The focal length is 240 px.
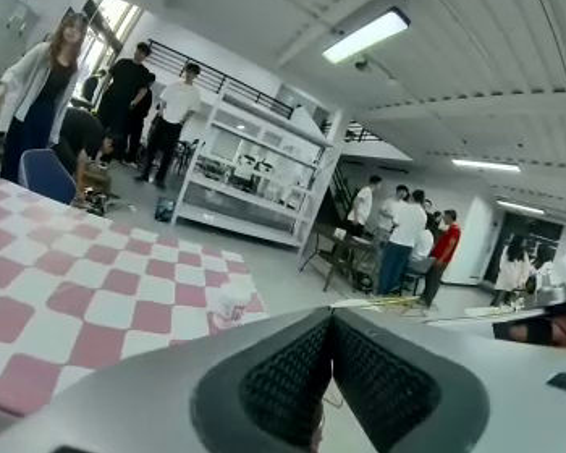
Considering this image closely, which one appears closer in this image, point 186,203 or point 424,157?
point 186,203

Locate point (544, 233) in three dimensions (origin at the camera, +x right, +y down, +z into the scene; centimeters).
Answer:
(593.9, 38.8, 373.3)

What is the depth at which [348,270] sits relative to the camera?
11.549 ft

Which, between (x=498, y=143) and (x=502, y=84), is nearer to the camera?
(x=502, y=84)

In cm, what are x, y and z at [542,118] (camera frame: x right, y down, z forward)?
(303.1, -121.4, 170.9)

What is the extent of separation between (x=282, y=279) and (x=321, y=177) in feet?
6.066

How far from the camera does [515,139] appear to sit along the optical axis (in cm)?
247.7

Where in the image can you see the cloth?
(12, 269)

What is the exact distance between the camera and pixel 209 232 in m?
3.429

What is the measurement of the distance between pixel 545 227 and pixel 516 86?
452.7 centimetres

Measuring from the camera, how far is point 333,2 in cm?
177.2

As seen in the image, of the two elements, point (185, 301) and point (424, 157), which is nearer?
point (185, 301)

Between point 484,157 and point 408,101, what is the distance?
7.079ft

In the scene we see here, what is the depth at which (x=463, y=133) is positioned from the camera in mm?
3151

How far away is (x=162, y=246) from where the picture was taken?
0.668 meters

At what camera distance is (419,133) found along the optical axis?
396.9 cm

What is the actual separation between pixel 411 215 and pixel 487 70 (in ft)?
6.401

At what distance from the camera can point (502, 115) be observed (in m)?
2.142
